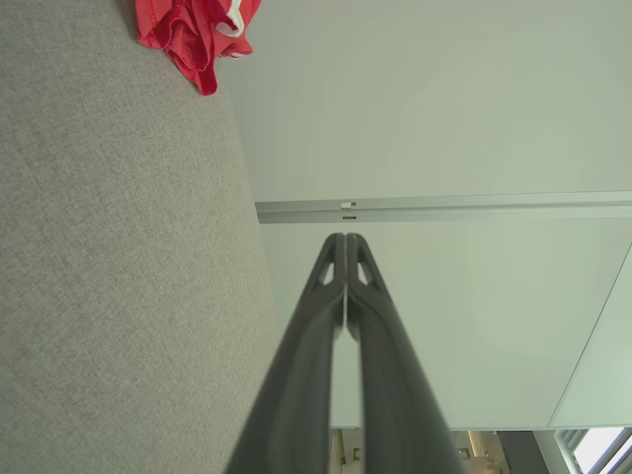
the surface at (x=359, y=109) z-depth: 66 centimetres
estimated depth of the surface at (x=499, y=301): 89 centimetres
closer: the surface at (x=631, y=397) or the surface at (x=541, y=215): the surface at (x=541, y=215)
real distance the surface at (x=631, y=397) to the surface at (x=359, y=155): 132 centimetres
